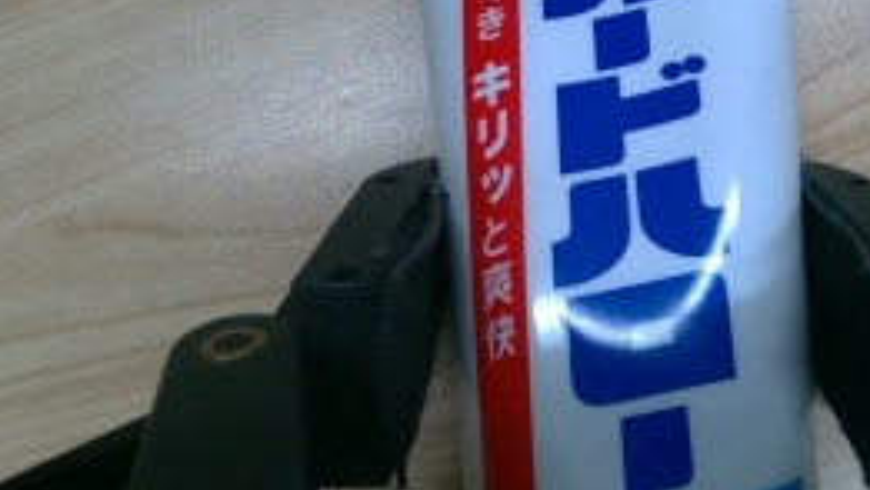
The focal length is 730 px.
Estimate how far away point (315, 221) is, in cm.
11.3
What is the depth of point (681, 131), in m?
0.09
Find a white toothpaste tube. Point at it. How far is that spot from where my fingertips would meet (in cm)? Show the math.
Where the fingertips would meet: at (605, 222), depth ≈ 11.4 cm
White toothpaste tube: at (621, 108), depth ≈ 8.7 cm
Ahead = object depth − fingertip depth = 8.7 − 11.4 = -2.7 cm
Right of the fingertips ≈ 0.0 cm
Down from the fingertips ≈ -1.5 cm
Straight-line distance = √(ahead² + right² + down²) = √((-2.7)² + 0.0² + (-1.5)²) = 3.1 cm
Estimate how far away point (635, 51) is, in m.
0.09
